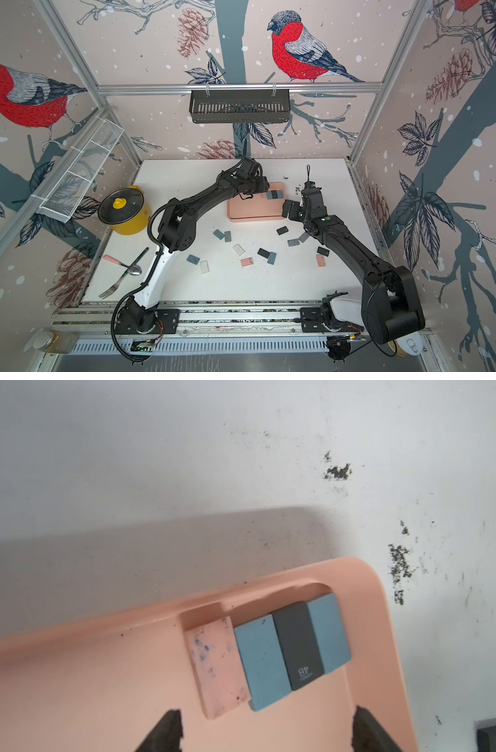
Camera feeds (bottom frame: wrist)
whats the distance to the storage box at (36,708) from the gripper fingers The gap from the gripper tips to the storage box at (36,708) is around 10.1 cm.
